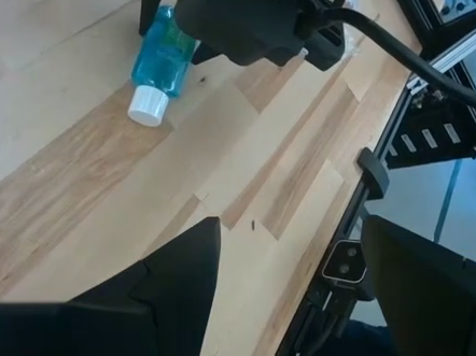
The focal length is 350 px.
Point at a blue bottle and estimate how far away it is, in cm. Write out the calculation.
Position in the image: (159, 60)
Edges: (137, 58), (185, 74)
Size in pixels = √((185 − 137)² + (74 − 58)²) = 51 px
Physical size ≈ 3.4 cm
Distance = focal length × physical size / size in pixels = 350 × 3.4 / 51 = 23.3 cm
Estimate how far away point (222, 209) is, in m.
0.277
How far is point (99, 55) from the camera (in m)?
0.236
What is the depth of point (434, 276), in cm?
7.0
